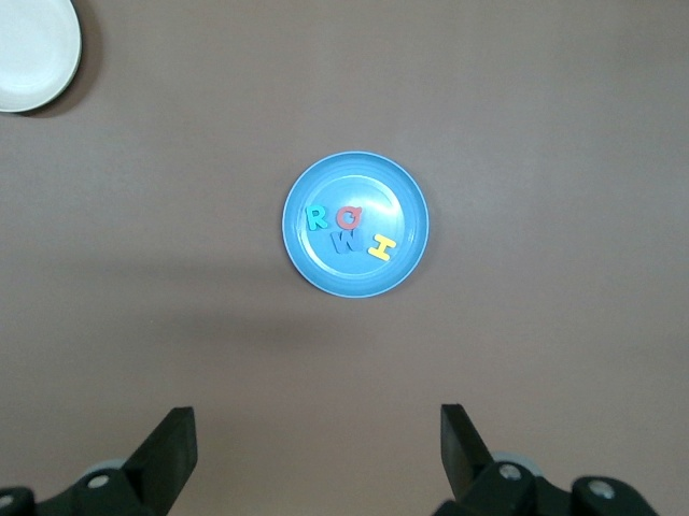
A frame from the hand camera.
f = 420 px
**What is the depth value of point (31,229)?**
approx. 594 mm

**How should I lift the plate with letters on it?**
Grip the rim and keep it level.

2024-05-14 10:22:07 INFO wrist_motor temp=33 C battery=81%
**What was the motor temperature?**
The wrist motor temperature was 33 C.

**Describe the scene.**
A round plate holding a few colorful letters sits on a plain, brownish-grey surface. Part of a pale plate shows in the top left corner, and two dark gripper fingers reach in from the bottom.

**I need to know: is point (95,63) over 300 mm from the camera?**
yes

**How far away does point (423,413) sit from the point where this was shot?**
approx. 609 mm

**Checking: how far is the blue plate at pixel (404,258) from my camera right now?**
approx. 575 mm

